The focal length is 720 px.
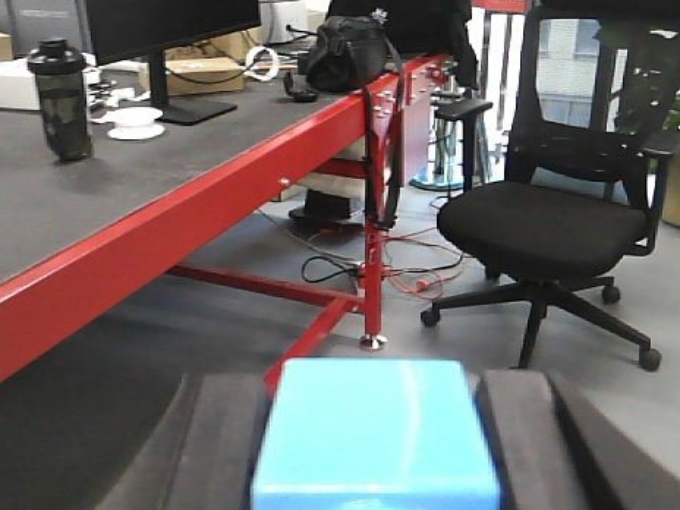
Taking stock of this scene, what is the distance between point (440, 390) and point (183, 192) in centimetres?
108.9

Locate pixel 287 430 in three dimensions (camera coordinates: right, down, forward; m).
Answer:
(-0.007, 0.022, 0.094)

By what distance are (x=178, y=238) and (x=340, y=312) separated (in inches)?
36.67

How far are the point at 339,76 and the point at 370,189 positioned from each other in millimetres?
293

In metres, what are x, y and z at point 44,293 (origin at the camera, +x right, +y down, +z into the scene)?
(-0.361, 0.047, 0.913)

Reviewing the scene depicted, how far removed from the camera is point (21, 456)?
1.680 metres

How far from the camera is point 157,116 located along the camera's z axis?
146.1 cm

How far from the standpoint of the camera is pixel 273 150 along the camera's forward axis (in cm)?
135.9

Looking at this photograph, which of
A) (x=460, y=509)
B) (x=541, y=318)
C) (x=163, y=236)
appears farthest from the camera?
(x=541, y=318)

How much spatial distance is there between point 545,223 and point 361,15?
0.811 metres

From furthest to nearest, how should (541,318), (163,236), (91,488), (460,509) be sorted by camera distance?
(541,318) > (91,488) > (163,236) > (460,509)

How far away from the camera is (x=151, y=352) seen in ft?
6.699

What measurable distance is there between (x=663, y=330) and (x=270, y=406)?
86.76 inches

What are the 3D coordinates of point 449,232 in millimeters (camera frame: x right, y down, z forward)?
(288, -60, 1905)

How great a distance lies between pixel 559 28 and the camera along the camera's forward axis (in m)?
1.985

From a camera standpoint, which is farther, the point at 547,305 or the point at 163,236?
the point at 547,305

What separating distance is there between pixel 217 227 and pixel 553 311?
1318 millimetres

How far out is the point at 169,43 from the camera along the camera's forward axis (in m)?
1.465

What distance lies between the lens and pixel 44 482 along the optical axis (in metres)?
1.605

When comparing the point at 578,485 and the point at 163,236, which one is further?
the point at 163,236

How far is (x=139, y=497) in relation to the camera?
8.7 cm

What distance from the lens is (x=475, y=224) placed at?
6.108ft

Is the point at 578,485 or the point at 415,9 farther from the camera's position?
the point at 415,9
